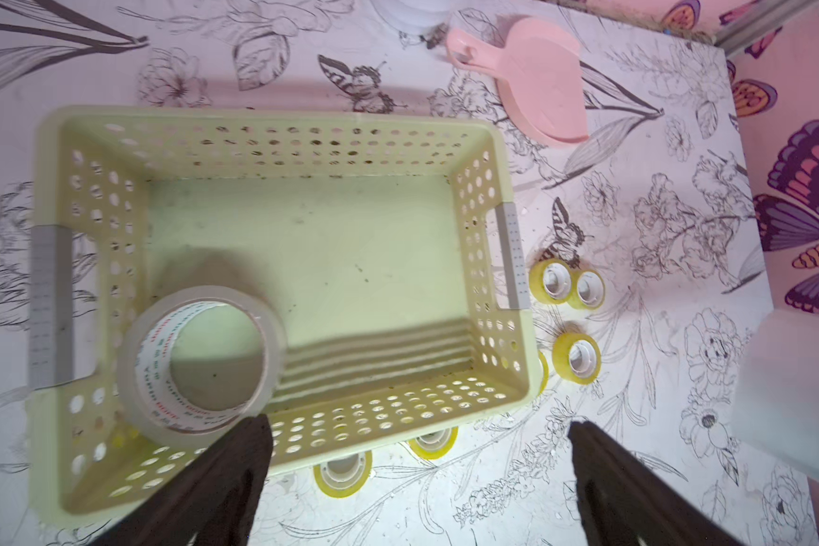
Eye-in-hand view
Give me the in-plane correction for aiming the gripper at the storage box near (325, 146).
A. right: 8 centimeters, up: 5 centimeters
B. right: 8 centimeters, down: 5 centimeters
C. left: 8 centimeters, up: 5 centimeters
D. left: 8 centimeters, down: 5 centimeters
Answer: C
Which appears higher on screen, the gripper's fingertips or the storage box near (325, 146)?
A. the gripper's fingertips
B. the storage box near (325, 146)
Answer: B
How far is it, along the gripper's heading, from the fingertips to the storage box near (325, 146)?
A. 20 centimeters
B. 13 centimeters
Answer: A
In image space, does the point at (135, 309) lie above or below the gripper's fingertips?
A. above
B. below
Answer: A
